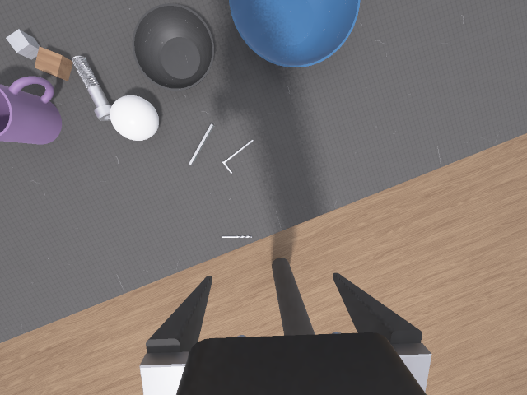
- What is the two-direction offset between the gripper axis and the driver bit at (201, 144)?
A: left: 10.2 cm; down: 9.2 cm
B: right: 10.2 cm; up: 9.2 cm
C: left: 10.2 cm; up: 9.2 cm
D: right: 10.2 cm; down: 9.2 cm
- C
- For a straight-on approach to the ball, what lateral and vertical repositioning does the gripper need first?
A: right: 18.3 cm; down: 12.8 cm
B: left: 18.3 cm; up: 12.8 cm
C: right: 18.3 cm; up: 12.8 cm
D: left: 18.3 cm; down: 12.8 cm
- B
- Based on this wrist cam shot, is the mug left of where the TCP is now?
A: Yes
B: No
- A
- how much to move the arm left or right and up or down so it lines up with the bolt
A: left: 26.1 cm; up: 17.7 cm
B: left: 26.1 cm; down: 17.7 cm
C: right: 26.1 cm; up: 17.7 cm
D: right: 26.1 cm; down: 17.7 cm
- A
- Please identify which of the drill bit at (235, 236) and the bowl at (173, 47) is closest to the gripper fingertips.
A: the bowl
B: the drill bit
- B
- In the image from the wrist camera, what shift lines the gripper up on the bowl at (295, 28)?
A: left: 5.7 cm; down: 27.9 cm
B: right: 5.7 cm; up: 27.9 cm
C: right: 5.7 cm; down: 27.9 cm
D: left: 5.7 cm; up: 27.9 cm
- B
- Give me the side offset to the hex key, measured from the fingertips.
A: left: 4.5 cm
B: right: 4.5 cm
- A
- Pixel (53, 134) sideways from the fingers: how far?
A: right: 34.1 cm
B: left: 34.1 cm
- B
